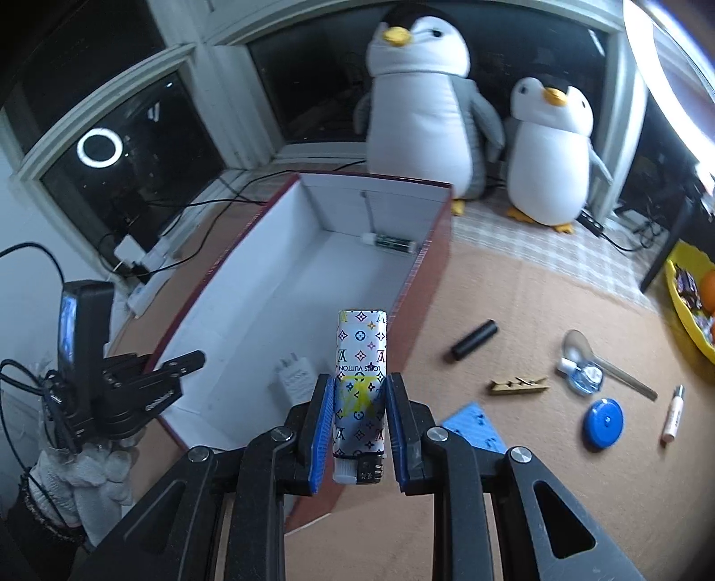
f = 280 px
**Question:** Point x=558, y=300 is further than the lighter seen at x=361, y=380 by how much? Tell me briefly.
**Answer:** My estimate is 14.5 centimeters.

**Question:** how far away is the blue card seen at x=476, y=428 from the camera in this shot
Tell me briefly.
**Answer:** 21.1 centimeters.

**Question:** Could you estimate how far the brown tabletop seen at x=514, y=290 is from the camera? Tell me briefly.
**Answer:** Its depth is about 28.0 centimeters.

